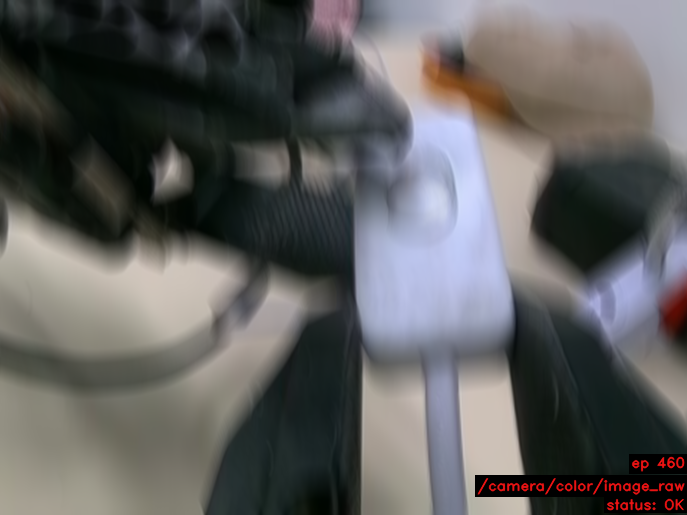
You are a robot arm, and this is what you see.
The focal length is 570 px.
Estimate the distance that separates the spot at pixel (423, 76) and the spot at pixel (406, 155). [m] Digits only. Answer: 0.616
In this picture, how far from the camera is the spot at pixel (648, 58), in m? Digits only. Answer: 0.622
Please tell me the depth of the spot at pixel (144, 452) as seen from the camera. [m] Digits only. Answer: 0.220
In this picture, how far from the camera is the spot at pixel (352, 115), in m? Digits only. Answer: 0.101
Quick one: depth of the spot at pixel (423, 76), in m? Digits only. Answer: 0.678
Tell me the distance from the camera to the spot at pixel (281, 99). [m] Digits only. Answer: 0.095
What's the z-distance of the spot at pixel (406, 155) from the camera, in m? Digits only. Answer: 0.102
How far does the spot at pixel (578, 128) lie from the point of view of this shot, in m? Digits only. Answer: 0.582
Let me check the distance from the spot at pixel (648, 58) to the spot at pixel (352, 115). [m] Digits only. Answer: 0.657
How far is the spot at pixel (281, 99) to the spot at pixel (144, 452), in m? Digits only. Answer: 0.173
